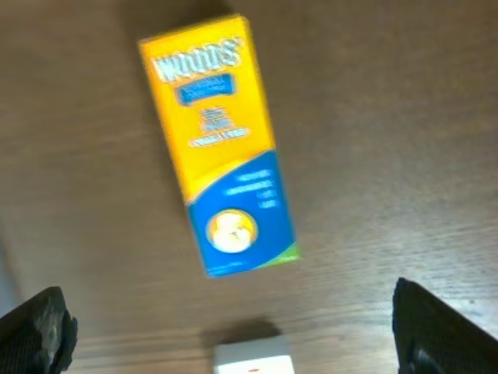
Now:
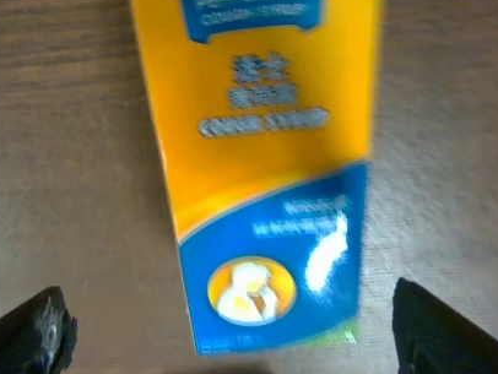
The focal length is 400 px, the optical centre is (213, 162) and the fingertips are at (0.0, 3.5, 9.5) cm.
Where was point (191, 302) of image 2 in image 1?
[200, 241]
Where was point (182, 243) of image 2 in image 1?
[190, 205]
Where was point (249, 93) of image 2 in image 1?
[211, 125]
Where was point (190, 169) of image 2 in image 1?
[190, 164]
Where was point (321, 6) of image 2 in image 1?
[233, 85]
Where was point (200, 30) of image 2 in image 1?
[185, 101]
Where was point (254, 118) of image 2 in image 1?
[215, 136]
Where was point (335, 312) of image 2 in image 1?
[283, 237]
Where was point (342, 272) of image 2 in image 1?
[279, 212]
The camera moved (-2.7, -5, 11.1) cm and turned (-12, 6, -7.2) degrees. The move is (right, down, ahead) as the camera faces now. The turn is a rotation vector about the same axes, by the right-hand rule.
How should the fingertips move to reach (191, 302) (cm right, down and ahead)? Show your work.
In image 1: (200, 241)
Lens distortion: small
With the camera's turn undone = (200, 241) rotated by (12, -6, 7.2) degrees = (154, 152)
Disparity in y = 152 − 302 = -150 px
Pixels from centre = 152 − 162 = -10 px
Depth = (focal length × move down − pixels from centre × move ahead) / disparity = (400 × (-5) − (-10) × 11.1) / (-150) = (-2000 − (-111)) / (-150) = -1889 / (-150) = 12.6 cm
Right of the camera = (x − centre x) × depth / focal length = (191 − 213) × 12.6 / 400 = -0.7 cm
Down from the camera = (y − centre y) × depth / focal length = (302 − 162) × 12.6 / 400 = 4.4 cm
From the fingertips = (right, down, depth) − fingertips = (-0.7, 4.4, 12.6) − (0.0, 3.5, 9.5) = (-0.7, 0.9, 3.1) cm
Between the fingers? no
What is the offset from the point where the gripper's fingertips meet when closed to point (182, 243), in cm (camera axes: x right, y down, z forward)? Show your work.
In image 1: (190, 205)
Lens distortion: small
With the camera's turn undone = (190, 205) rotated by (12, -6, 7.2) degrees = (148, 115)
Disparity in y = 115 − 243 = -128 px
Pixels from centre = 115 − 162 = -47 px
Depth = (focal length × move down − pixels from centre × move ahead) / disparity = (400 × (-5) − (-47) × 11.1) / (-128) = (-2000 − (-521.7)) / (-128) = -1478.3 / (-128) = 11.5 cm
Right of the camera = (x − centre x) × depth / focal length = (182 − 213) × 11.5 / 400 = -0.9 cm
Down from the camera = (y − centre y) × depth / focal length = (243 − 162) × 11.5 / 400 = 2.3 cm
From the fingertips = (right, down, depth) − fingertips = (-0.9, 2.3, 11.5) − (0.0, 3.5, 9.5) = (-0.9, -1.2, 2.0) cm
Between the fingers? no
